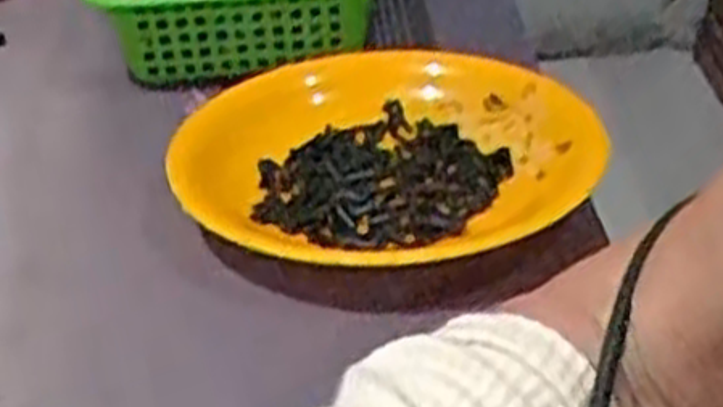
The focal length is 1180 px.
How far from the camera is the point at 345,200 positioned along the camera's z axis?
688 millimetres

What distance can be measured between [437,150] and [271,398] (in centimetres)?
23.1

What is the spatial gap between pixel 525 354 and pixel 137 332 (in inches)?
12.24

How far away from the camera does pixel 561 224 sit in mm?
614

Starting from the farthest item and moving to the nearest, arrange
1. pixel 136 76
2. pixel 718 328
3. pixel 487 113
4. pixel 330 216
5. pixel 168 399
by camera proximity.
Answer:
pixel 136 76 → pixel 487 113 → pixel 330 216 → pixel 168 399 → pixel 718 328

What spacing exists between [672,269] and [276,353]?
11.83 inches

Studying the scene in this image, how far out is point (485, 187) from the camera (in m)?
0.70

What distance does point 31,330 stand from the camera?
597 mm

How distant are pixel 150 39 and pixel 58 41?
0.10m

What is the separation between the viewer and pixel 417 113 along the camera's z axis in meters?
0.76

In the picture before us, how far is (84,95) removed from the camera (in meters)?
0.80

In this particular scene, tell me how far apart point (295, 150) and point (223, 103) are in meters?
0.05

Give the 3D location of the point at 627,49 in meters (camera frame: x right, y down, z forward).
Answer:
(0.463, -0.270, 2.084)

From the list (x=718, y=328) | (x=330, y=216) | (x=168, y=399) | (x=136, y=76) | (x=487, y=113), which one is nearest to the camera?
(x=718, y=328)

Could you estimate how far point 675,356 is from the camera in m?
0.31

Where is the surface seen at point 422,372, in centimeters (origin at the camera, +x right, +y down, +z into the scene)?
(1.6, 4.4, 30.5)

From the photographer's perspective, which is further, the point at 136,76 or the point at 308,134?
the point at 136,76

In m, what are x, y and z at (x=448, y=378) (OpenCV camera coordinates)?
(0.022, 0.045, 0.303)

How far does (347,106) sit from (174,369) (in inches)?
9.70

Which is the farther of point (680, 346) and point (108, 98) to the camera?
point (108, 98)

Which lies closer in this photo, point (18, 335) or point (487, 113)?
point (18, 335)

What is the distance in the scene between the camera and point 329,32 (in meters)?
0.83

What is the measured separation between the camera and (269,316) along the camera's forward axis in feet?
1.94
